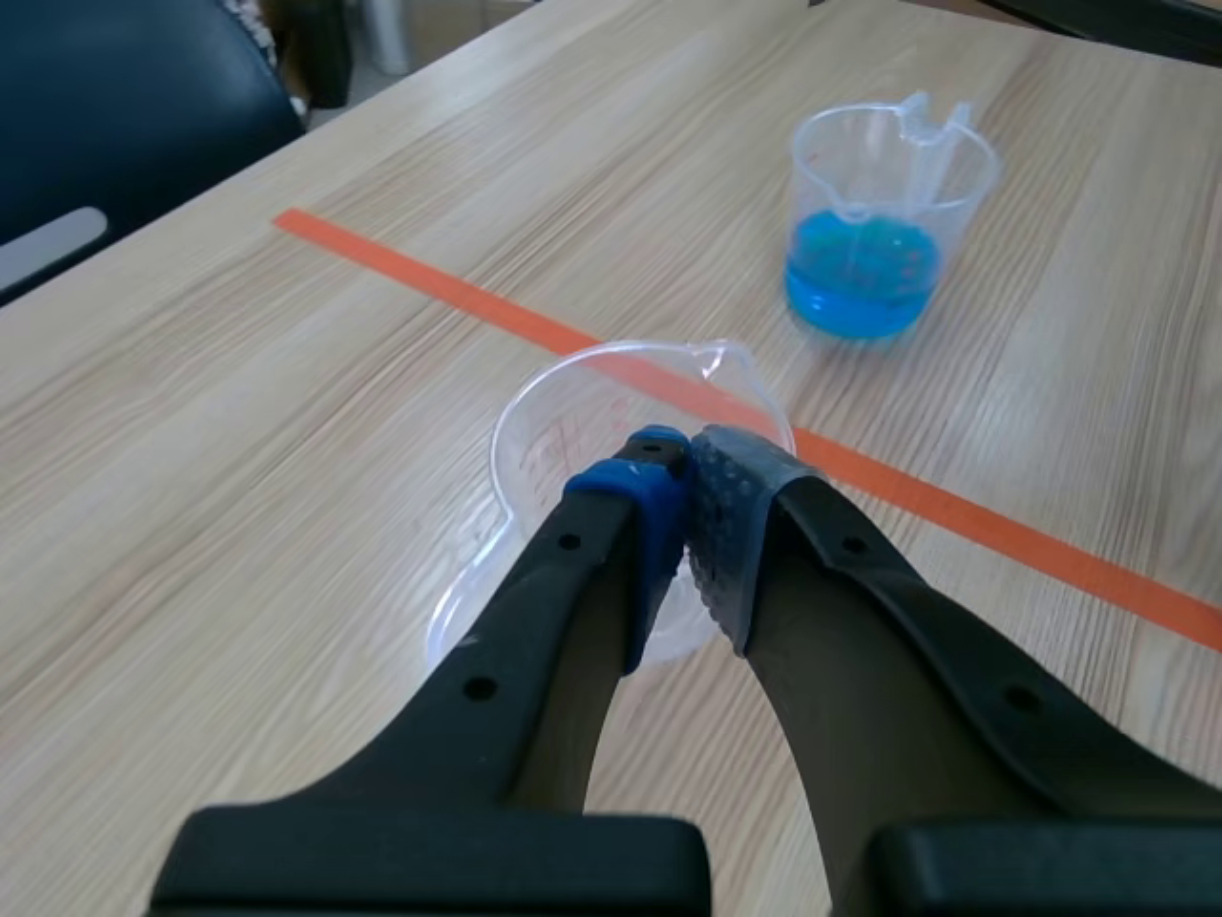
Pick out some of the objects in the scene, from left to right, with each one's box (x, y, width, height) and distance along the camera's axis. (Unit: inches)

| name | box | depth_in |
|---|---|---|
| dark blue chair | [0, 0, 304, 306] | 21.5 |
| orange tape strip | [275, 208, 947, 443] | 11.8 |
| clear plastic beaker | [785, 92, 216, 246] | 13.6 |

